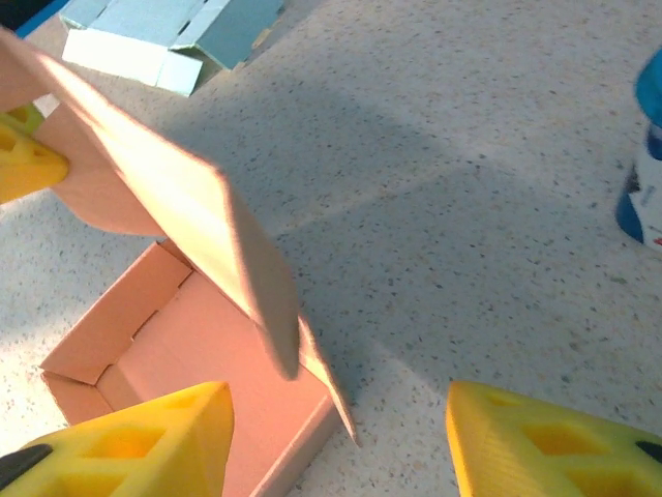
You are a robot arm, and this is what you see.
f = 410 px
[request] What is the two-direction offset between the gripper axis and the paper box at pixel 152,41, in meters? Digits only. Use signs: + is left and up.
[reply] (0.184, 0.084)
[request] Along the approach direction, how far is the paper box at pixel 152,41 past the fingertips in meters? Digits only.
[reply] 0.386
